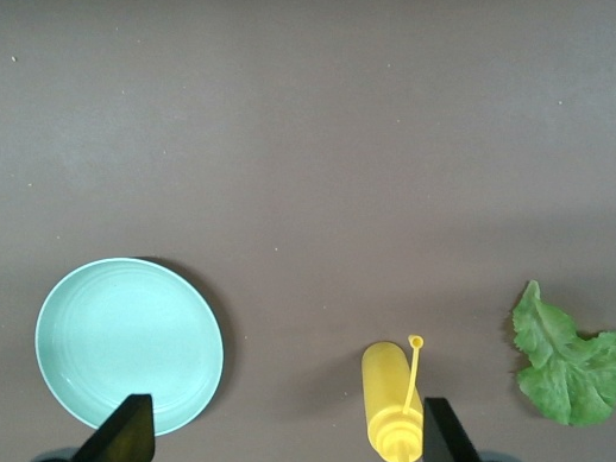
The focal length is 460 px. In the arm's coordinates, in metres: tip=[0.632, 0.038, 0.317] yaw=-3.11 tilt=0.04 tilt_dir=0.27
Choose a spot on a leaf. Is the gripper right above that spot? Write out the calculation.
Leaf: at (574, 380)
Going straight down, the gripper lands at: (322, 259)
Error right in the image: about 0.262 m
Error up in the image: about -0.128 m
Image right, in the arm's axes = (cos(yaw), sin(yaw)) = (cos(-3.11), sin(-3.11)) = (-1.000, -0.032)
Image up, in the arm's axes = (-sin(yaw), cos(yaw)) = (0.032, -1.000)
Move = error right * image right + error up * image up = 0.262 * (-1.000, -0.032) + (-0.128) * (0.032, -1.000) = (-0.266, 0.120) m
New position = tip + move = (0.632, 0.038) + (-0.266, 0.120) = (0.366, 0.158) m
Distance to move = sqrt((-0.266)^2 + 0.120^2) = 0.292 m
Lined up (within 0.02 m)? 0.292 >= 0.02, so no
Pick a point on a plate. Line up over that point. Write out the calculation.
Plate: at (125, 328)
Going straight down, the gripper lands at: (322, 259)
Error right in the image: about -0.212 m
Error up in the image: about -0.073 m
Image right, in the arm's axes = (cos(yaw), sin(yaw)) = (cos(-3.11), sin(-3.11)) = (-1.000, -0.032)
Image up, in the arm's axes = (-sin(yaw), cos(yaw)) = (0.032, -1.000)
Move = error right * image right + error up * image up = -0.212 * (-1.000, -0.032) + (-0.073) * (0.032, -1.000) = (0.210, 0.080) m
New position = tip + move = (0.632, 0.038) + (0.210, 0.080) = (0.842, 0.118) m
Distance to move = sqrt(0.210^2 + 0.080^2) = 0.225 m
Lined up before moving (within 0.02 m)? 0.225 >= 0.02, so no
